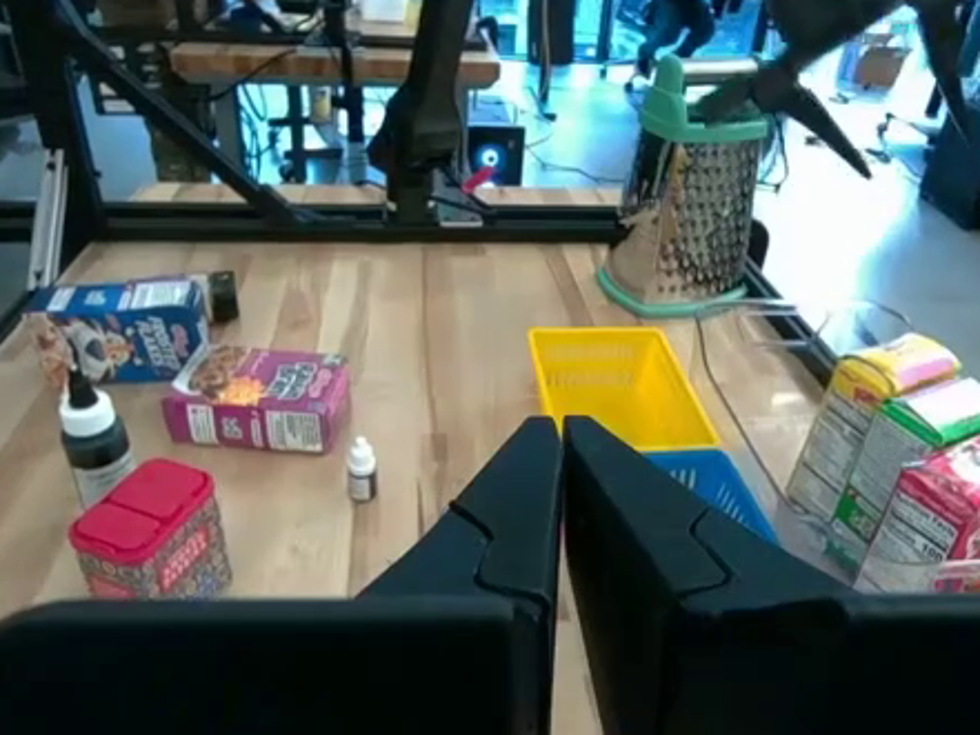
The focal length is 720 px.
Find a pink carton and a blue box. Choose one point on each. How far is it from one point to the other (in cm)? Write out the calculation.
Pink carton: at (258, 398), depth ≈ 51.6 cm
Blue box: at (132, 325), depth ≈ 55.9 cm
Difference in the image plane ≈ 12.6 cm
Depth difference = 55.9 - 51.6 = 4.3 cm
Straight-line distance = √(difference in the image plane² + depth difference²) = √(12.6² + 4.3²) = 13.3 cm
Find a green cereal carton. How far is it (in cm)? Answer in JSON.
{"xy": [936, 416], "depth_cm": 39.0}
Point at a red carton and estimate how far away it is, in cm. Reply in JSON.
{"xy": [965, 511], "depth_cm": 34.7}
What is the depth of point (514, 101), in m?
3.73
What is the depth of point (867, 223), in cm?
319.7
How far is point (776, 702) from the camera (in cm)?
4.0
